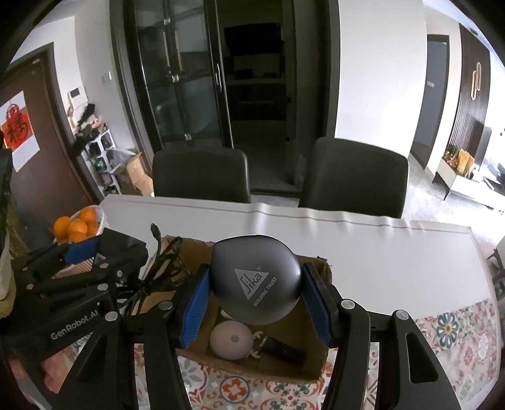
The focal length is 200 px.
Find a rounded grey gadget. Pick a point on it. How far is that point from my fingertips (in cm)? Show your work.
Where the fingertips would meet: at (257, 270), depth ≈ 12.9 cm
Rounded grey gadget: at (255, 272), depth ≈ 10.2 cm
Ahead = object depth − fingertip depth = 10.2 − 12.9 = -2.7 cm
Right of the fingertips ≈ -0.1 cm
Down from the fingertips ≈ -0.7 cm
Straight-line distance = √(ahead² + right² + down²) = √((-2.7)² + (-0.1)² + (-0.7)²) = 2.8 cm
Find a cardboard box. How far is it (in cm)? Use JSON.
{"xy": [293, 329], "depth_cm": 29.0}
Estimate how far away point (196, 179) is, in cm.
58.4
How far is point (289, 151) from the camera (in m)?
1.547
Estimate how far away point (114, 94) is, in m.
1.054
